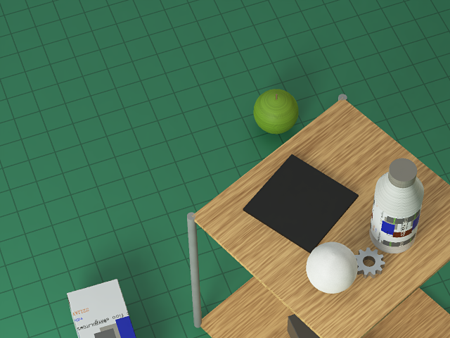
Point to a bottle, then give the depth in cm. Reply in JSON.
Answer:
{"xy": [396, 208], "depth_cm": 153.2}

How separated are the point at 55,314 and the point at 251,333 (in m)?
0.260

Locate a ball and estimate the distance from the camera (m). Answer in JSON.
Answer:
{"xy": [332, 267], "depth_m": 1.538}

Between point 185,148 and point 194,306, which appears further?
point 185,148

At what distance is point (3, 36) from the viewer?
84.06 inches

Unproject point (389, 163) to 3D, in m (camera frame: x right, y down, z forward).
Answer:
(0.194, -0.006, 1.677)

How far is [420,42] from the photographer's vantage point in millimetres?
2119

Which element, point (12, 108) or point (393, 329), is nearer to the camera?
point (393, 329)

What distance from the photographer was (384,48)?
2114 mm

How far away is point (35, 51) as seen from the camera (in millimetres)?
2119

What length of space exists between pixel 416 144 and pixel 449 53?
17.4 cm

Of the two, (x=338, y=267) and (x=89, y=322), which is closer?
(x=338, y=267)

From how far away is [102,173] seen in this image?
1.995m

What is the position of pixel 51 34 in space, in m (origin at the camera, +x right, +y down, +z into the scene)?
(-0.261, -0.203, 2.137)

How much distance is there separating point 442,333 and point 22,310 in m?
0.552

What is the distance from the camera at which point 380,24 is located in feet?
7.017

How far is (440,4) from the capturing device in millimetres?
2160

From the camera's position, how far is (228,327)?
185.2cm

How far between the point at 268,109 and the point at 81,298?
15.31 inches
